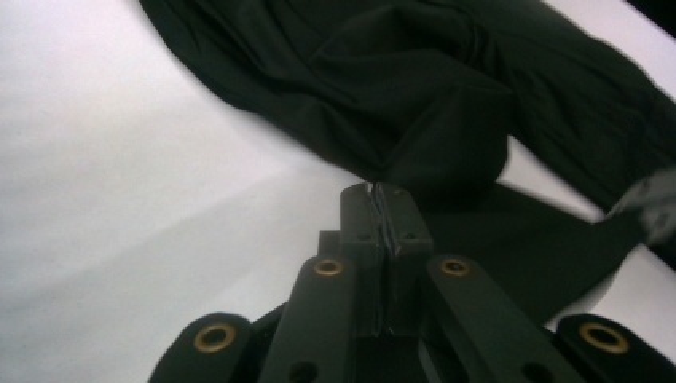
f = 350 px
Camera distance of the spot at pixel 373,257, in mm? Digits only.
80

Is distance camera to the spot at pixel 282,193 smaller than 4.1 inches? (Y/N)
N

